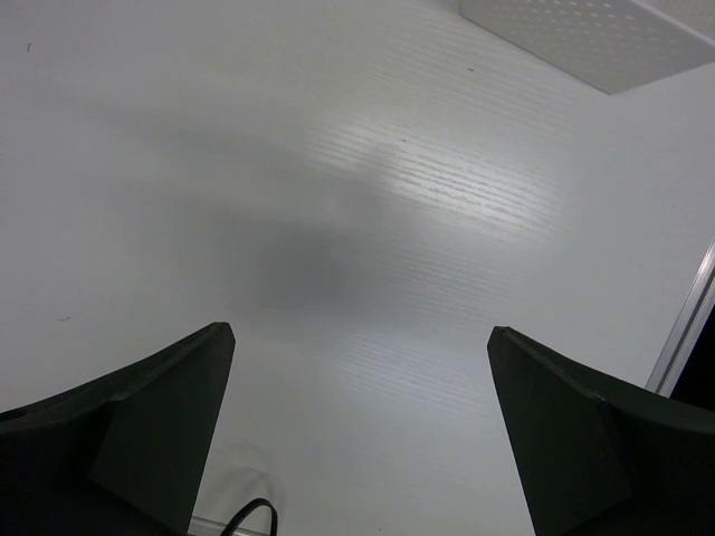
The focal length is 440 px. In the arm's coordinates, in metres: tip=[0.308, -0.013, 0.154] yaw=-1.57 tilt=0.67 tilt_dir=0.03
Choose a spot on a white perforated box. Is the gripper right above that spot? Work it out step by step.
White perforated box: pixel (619, 45)
Spot straight below the gripper: (364, 260)
Offset right in the picture ≈ 0.136 m
Offset up in the picture ≈ 0.124 m
Picture right, in the arm's axes = (cos(yaw), sin(yaw)) = (cos(-1.57), sin(-1.57)) = (0.001, -1.000)
Picture up, in the arm's axes = (-sin(yaw), cos(yaw)) = (1.000, 0.001)
Move = offset right × picture right + offset up × picture up = 0.136 × (0.001, -1.000) + 0.124 × (1.000, 0.001) = (0.124, -0.136) m
Target = tip + move = (0.308, -0.013) + (0.124, -0.136) = (0.432, -0.149) m
Distance to move = √(0.124² + (-0.136)²) = 0.184 m
Lined up (within 0.02 m)? 0.184 ≥ 0.02, so no
